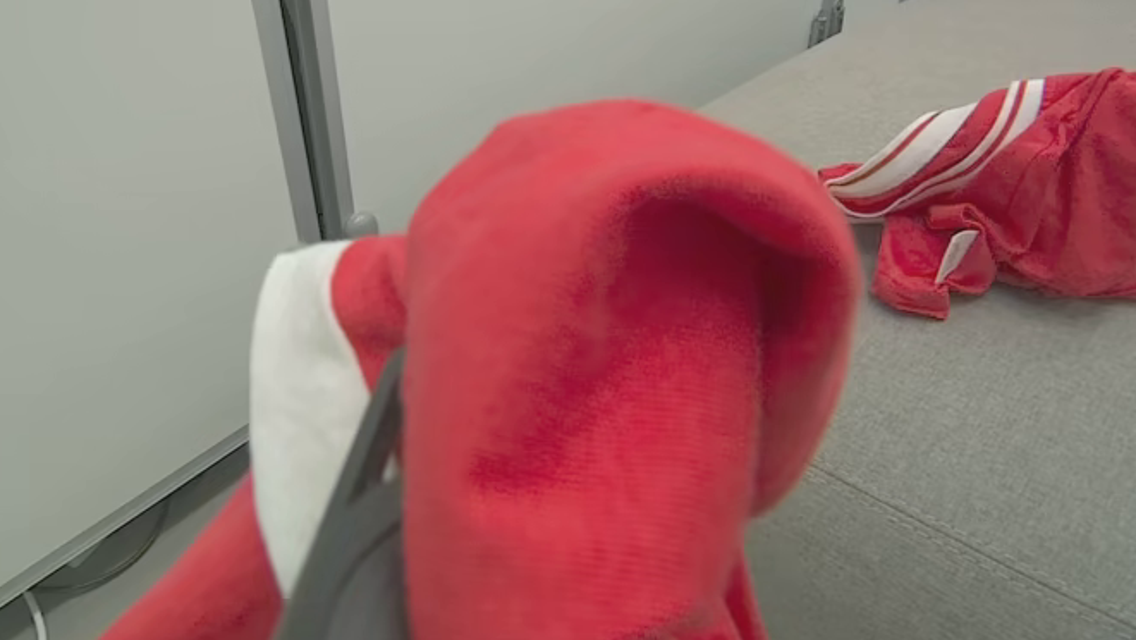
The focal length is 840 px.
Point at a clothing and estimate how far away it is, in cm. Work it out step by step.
Pixel: (1038, 184)
Edge pixels: (1016, 83), (1031, 287)
Size in pixels = √((1031 − 1016)² + (287 − 83)²) = 205 px
Real size ≈ 10.6 cm
Distance = focal length × real size / size in pixels = 840 × 10.6 / 205 = 43.4 cm
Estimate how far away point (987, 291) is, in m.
0.460
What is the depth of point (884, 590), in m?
0.384
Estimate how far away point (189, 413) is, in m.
0.786
